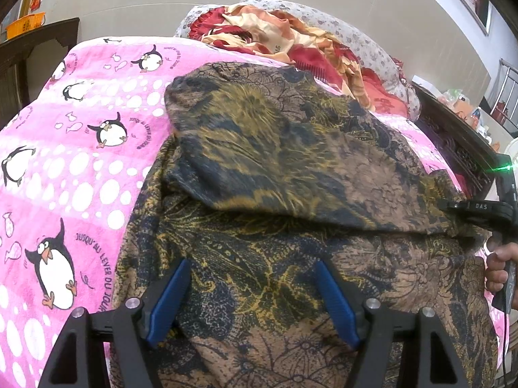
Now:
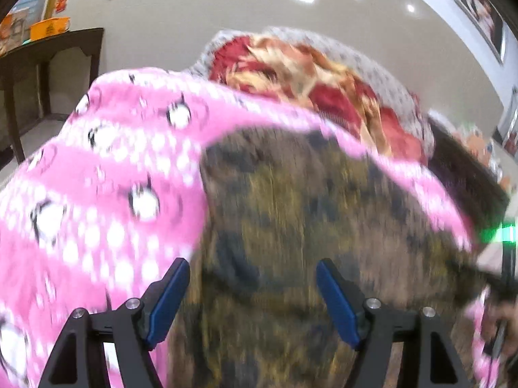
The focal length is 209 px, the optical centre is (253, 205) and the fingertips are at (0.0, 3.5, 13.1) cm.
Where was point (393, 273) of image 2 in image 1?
[386, 201]
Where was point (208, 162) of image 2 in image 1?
[170, 88]
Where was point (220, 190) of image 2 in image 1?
[180, 108]
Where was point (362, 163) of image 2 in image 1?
[342, 98]
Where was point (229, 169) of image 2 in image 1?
[192, 92]
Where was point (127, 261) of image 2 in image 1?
[87, 185]
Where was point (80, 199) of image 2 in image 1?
[49, 141]
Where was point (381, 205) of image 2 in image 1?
[365, 135]
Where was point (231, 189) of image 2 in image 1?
[193, 107]
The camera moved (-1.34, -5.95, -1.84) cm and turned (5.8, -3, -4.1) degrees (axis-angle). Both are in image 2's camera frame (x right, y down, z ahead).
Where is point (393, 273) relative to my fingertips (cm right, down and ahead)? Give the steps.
Same point in image 1: (386, 201)
Lens distortion: too large to triangulate
Depth ~ 21.0 cm
Right of the camera ~ 17.7 cm
Down from the camera ~ 8.7 cm
From the fingertips = (right, down, depth) - fingertips = (17.7, 8.7, 21.0) - (0.0, 3.5, 13.1) = (17.7, 5.2, 7.9) cm
Would closing now pinch that exact spot? no
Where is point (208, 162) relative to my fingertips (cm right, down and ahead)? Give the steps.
Same point in image 1: (170, 88)
Lens distortion: too large to triangulate
Depth ~ 21.7 cm
Right of the camera ~ -4.8 cm
Down from the camera ~ -4.6 cm
From the fingertips = (right, down, depth) - fingertips = (-4.8, -4.6, 21.7) - (0.0, 3.5, 13.1) = (-4.8, -8.1, 8.6) cm
Would closing now pinch that exact spot? no
